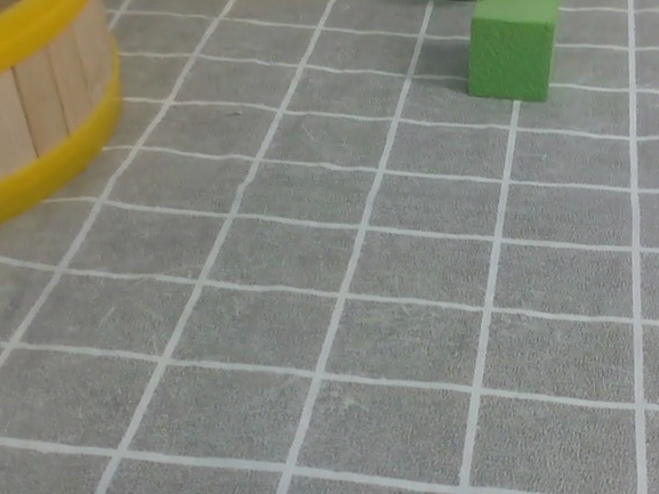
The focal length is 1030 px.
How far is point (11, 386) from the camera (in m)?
0.312
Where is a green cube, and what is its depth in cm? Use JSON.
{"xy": [516, 8], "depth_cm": 42.3}
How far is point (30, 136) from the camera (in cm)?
37.2
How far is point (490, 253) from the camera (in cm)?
36.2
